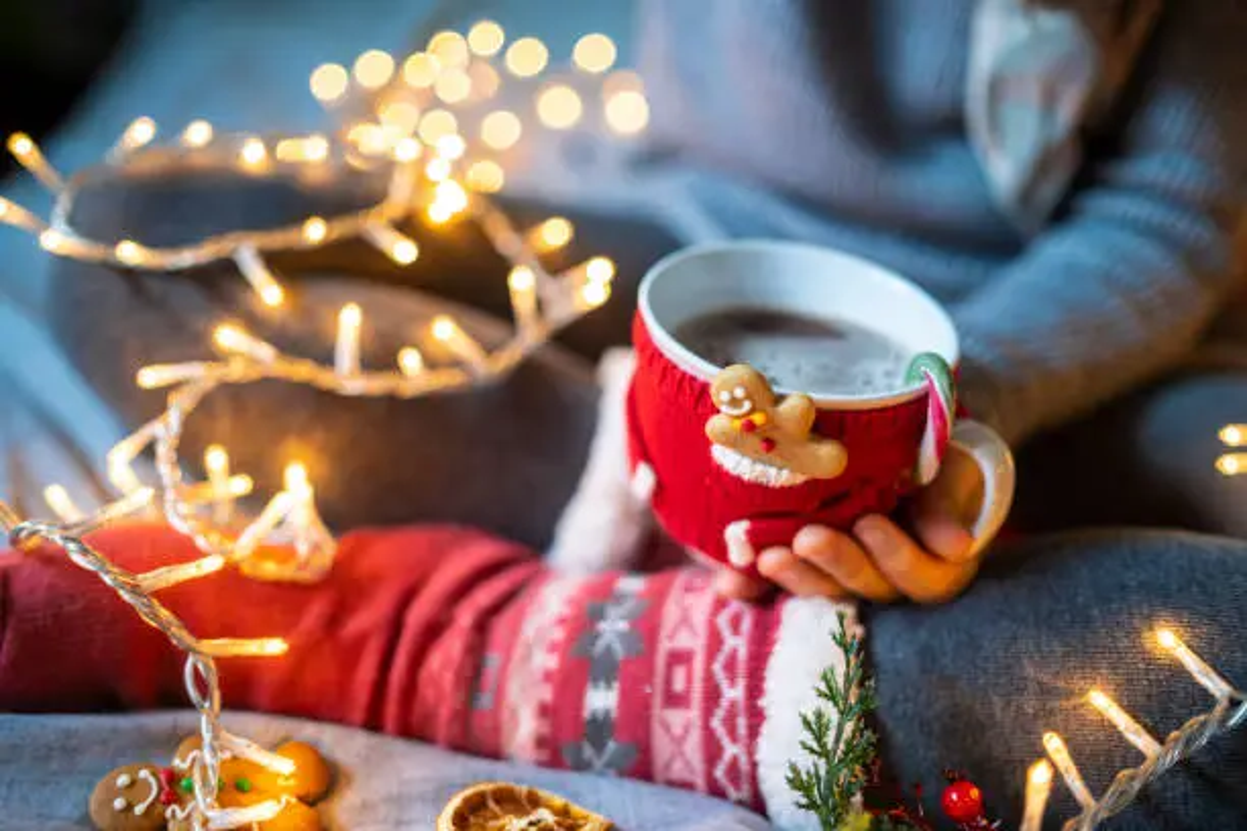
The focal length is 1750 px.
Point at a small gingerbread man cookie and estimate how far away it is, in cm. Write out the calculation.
Location: (769, 432)
Endpoints: (712, 392), (834, 477)
Apparent span = √((834 - 712)² + (477 - 392)²) = 149 px
Real span ≈ 4.6 cm
Depth = focal length × real span / apparent span = 1750 × 4.6 / 149 = 54.0 cm
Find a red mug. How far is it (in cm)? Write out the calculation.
Location: (791, 436)
Endpoints: (632, 383), (1007, 449)
Apparent span = √((1007 - 632)² + (449 - 383)²) = 381 px
Real span ≈ 12.4 cm
Depth = focal length × real span / apparent span = 1750 × 12.4 / 381 = 57.0 cm
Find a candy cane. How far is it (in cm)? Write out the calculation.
Location: (936, 412)
Endpoints: (930, 483), (934, 353)
Apparent span = √((934 - 930)² + (483 - 353)²) = 130 px
Real span ≈ 4.1 cm
Depth = focal length × real span / apparent span = 1750 × 4.1 / 130 = 55.2 cm
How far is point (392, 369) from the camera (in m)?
0.77
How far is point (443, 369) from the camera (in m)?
0.77
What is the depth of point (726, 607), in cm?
63.4
